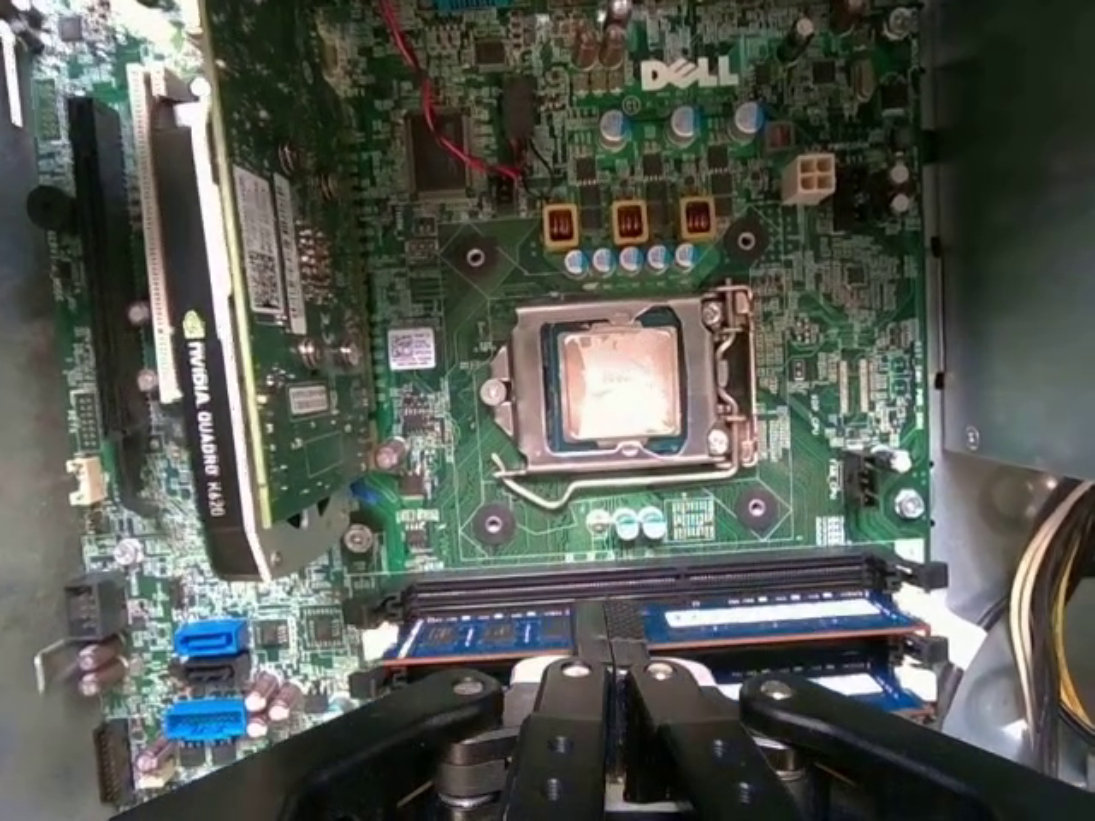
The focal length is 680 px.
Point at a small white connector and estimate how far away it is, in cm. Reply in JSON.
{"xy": [811, 171], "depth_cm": 17.4}
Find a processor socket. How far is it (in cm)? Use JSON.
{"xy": [613, 383], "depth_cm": 18.5}
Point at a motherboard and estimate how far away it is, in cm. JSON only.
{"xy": [544, 286], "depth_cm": 18.6}
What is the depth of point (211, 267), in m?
0.118
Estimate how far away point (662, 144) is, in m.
0.184
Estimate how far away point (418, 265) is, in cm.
18.8
